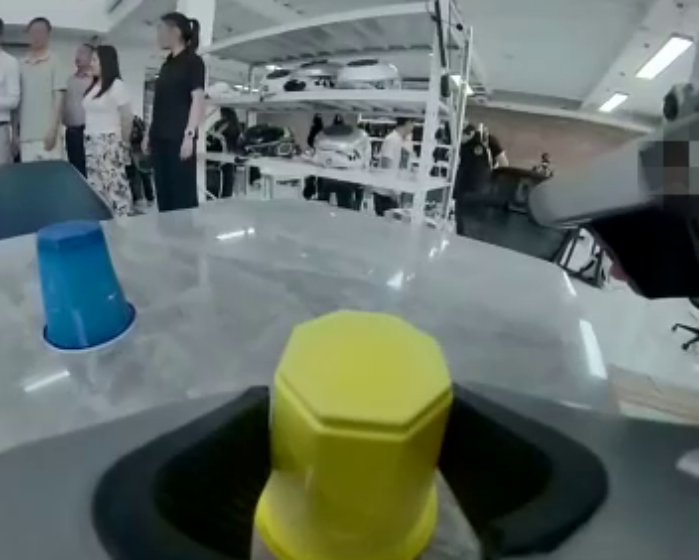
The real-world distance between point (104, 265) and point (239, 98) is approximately 2.114 m.
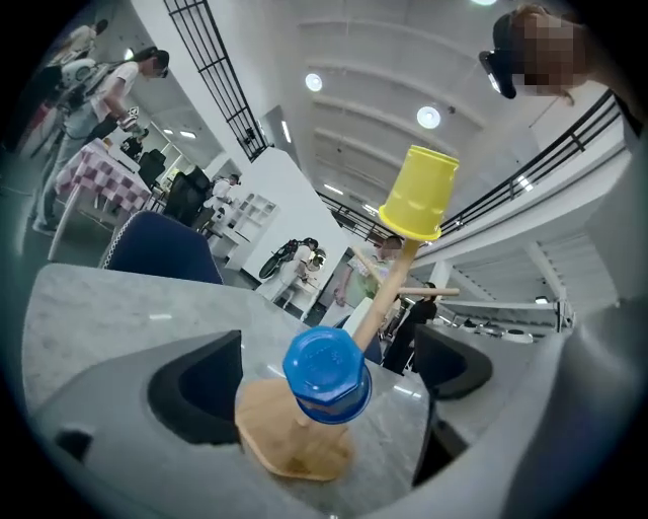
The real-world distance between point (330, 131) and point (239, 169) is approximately 4.006 m.
